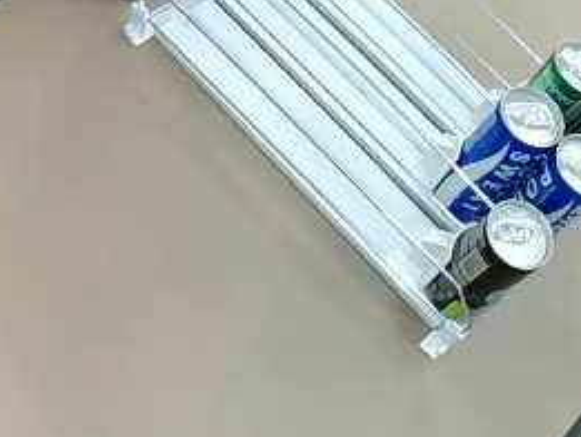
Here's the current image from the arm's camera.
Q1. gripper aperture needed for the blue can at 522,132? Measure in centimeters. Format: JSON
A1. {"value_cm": 5.2}

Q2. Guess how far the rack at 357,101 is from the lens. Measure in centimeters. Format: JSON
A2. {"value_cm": 69.6}

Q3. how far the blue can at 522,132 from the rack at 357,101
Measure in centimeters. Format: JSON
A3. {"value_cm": 18.4}

